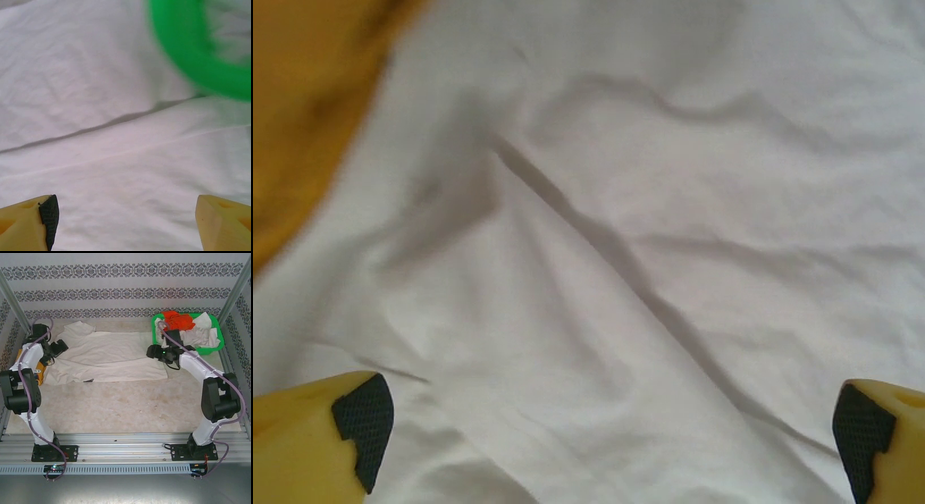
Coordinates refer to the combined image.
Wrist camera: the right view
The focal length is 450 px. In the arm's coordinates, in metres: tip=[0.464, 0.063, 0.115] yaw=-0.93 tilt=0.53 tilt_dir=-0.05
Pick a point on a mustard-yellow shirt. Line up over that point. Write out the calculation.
Mustard-yellow shirt: pixel (310, 72)
Going straight down, the gripper lands at: (530, 306)
Error right in the picture ≈ -0.071 m
Error up in the picture ≈ 0.082 m
Picture right, in the arm's axes = (cos(yaw), sin(yaw)) = (cos(-0.93), sin(-0.93)) = (0.598, -0.802)
Picture up, in the arm's axes = (-sin(yaw), cos(yaw)) = (0.802, 0.598)
Move = error right * picture right + error up * picture up = -0.071 * (0.598, -0.802) + 0.082 * (0.802, 0.598) = (0.023, 0.106) m
Goal = tip + move = (0.464, 0.063) + (0.023, 0.106) = (0.487, 0.169) m
Length of the move = sqrt(0.023^2 + 0.106^2) = 0.108 m
Lined up before moving (within 0.02 m)? 0.108 >= 0.02, so no
